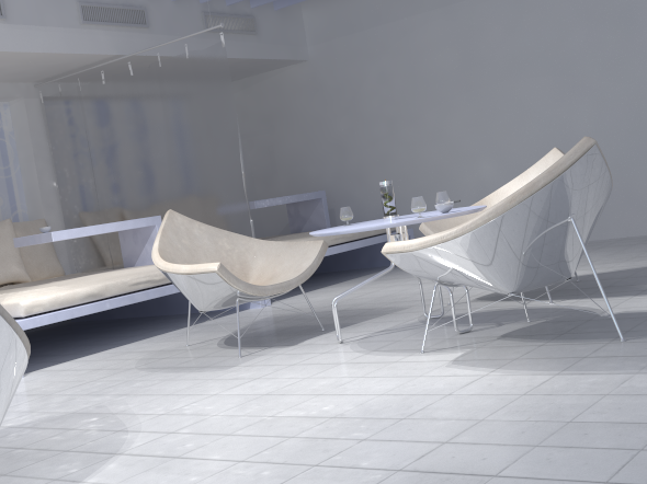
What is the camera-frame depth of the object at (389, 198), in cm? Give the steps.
Edge pixels: (385, 179), (391, 217)
True size across the line of sight ≈ 18.0 cm
Size in pixels = √((391 - 385)² + (217 - 179)²) = 38 px
Focal length ≈ 970 px
Distance = focal length × true size / size in pixels = 970 × 18.0 / 38 = 459.5 cm
